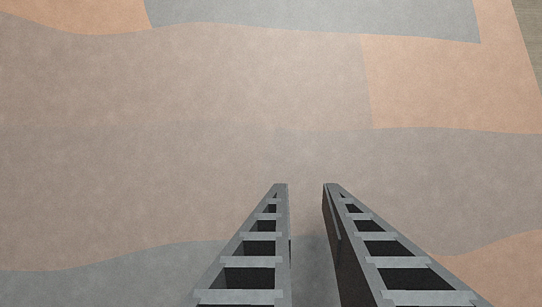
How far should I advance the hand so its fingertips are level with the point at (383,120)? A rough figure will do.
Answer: 0.04 m
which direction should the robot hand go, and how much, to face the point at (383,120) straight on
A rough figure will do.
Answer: right: 0.04 m, up: 0.02 m
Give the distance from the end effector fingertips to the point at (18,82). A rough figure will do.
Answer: 0.13 m
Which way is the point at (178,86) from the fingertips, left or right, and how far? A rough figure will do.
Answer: left: 0.06 m
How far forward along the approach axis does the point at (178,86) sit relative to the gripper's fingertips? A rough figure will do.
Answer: 0.04 m
